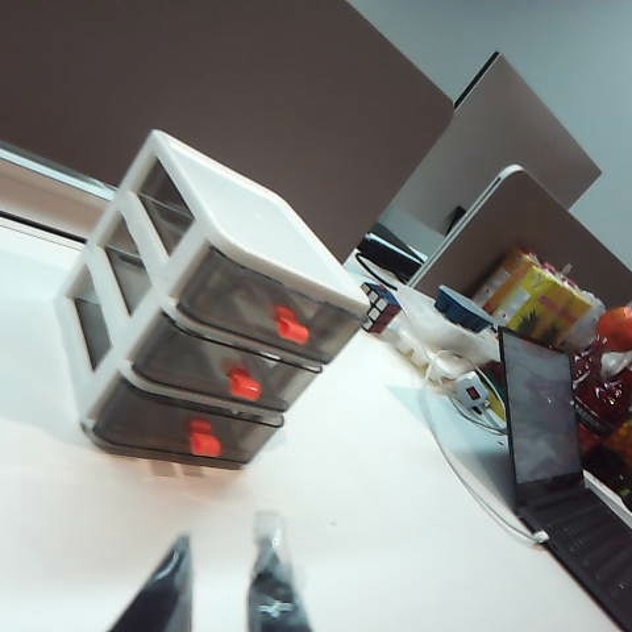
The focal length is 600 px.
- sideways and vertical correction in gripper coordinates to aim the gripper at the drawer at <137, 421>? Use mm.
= 84 to the left, then 155 down
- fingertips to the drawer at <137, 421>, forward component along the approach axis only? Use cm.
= 22.6
